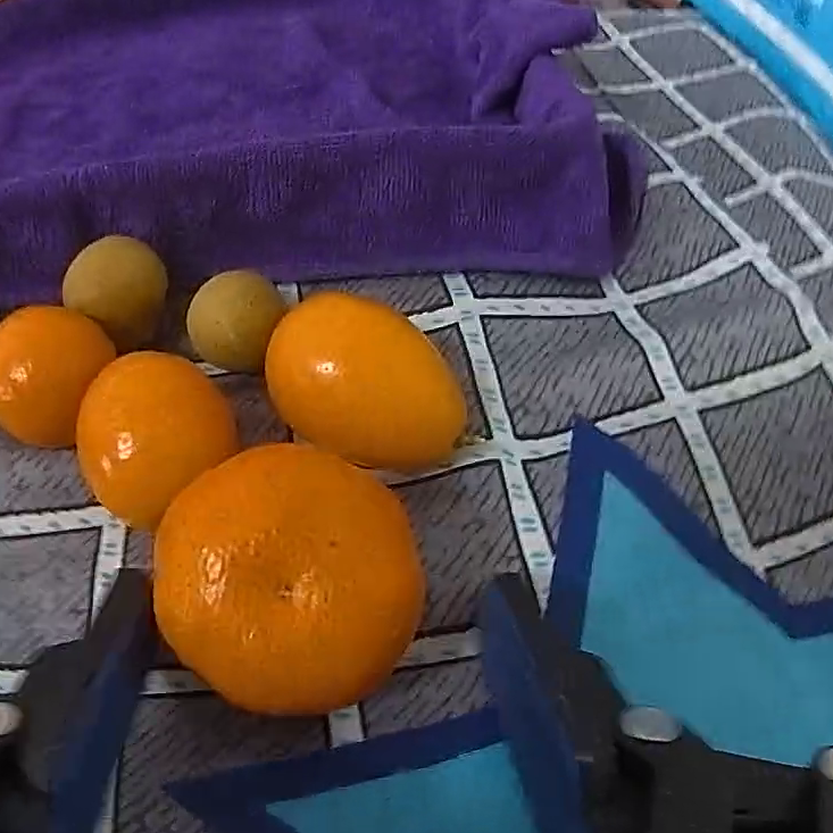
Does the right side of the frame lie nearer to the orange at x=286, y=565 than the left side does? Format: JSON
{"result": "no"}
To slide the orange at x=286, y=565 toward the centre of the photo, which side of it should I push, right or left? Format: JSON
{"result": "left"}
